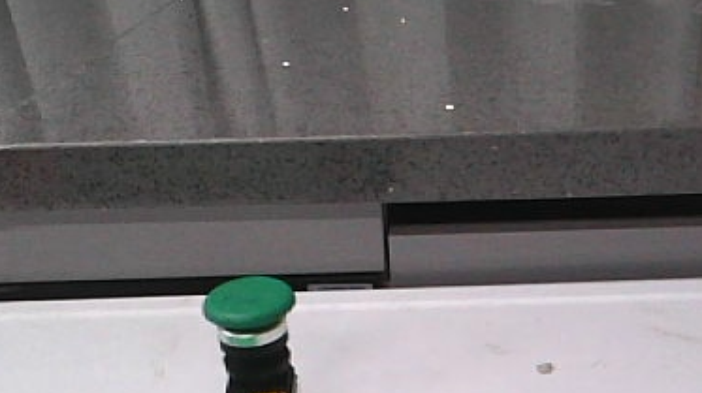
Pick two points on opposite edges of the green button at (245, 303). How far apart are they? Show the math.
Real size ≈ 3.7 cm
Edge pixels: (204, 303), (292, 303)
Apparent size = 292 − 204 = 88 px
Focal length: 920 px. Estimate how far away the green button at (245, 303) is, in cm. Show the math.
Depth = focal length × real size ÷ apparent size = 920 × 3.7 ÷ 88 = 38.7 cm
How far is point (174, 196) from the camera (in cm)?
52.5
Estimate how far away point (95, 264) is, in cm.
56.3
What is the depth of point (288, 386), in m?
0.407
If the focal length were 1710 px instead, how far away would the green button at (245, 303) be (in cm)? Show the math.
Depth = focal length × real size ÷ apparent size = 1710 × 3.7 ÷ 88 = 71.9 cm
